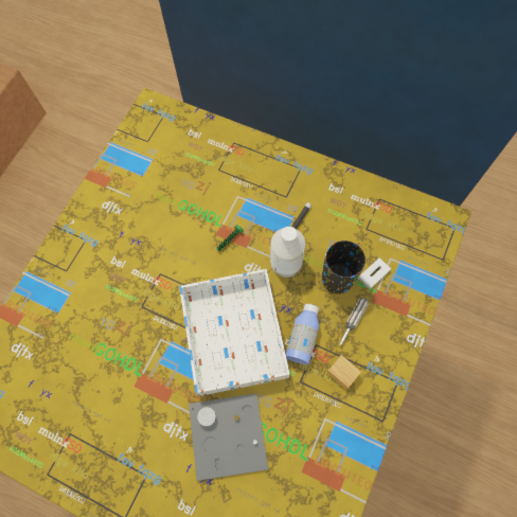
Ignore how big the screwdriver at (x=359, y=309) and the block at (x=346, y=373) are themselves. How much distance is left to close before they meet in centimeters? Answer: around 2.3 centimetres
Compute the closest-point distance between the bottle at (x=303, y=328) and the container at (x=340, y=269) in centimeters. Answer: around 5.1 centimetres
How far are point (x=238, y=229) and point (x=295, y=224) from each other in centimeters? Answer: around 12.8 centimetres
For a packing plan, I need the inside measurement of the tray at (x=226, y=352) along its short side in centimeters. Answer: around 17.7 centimetres
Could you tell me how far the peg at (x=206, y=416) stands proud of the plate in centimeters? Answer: around 1.9 centimetres
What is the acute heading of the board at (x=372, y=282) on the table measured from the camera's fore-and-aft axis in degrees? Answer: around 50°
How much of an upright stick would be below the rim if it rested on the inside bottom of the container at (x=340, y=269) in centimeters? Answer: around 12.1 centimetres
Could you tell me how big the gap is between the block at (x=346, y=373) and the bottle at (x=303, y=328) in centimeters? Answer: around 4.0 centimetres
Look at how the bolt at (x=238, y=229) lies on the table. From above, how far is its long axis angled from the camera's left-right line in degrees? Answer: around 48°
